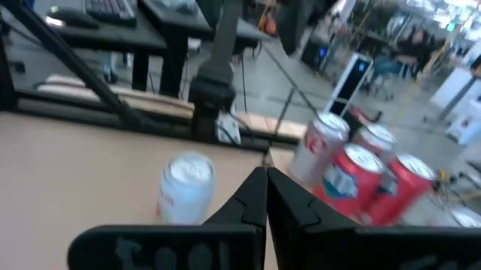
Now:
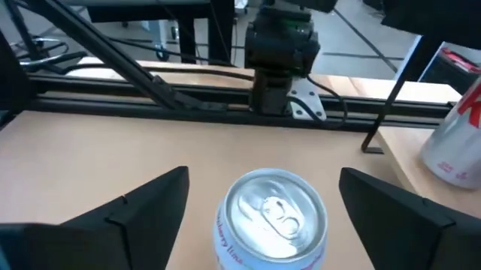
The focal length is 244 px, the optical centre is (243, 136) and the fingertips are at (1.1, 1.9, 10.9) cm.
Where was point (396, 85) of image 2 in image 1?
[278, 123]
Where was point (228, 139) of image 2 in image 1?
[171, 148]
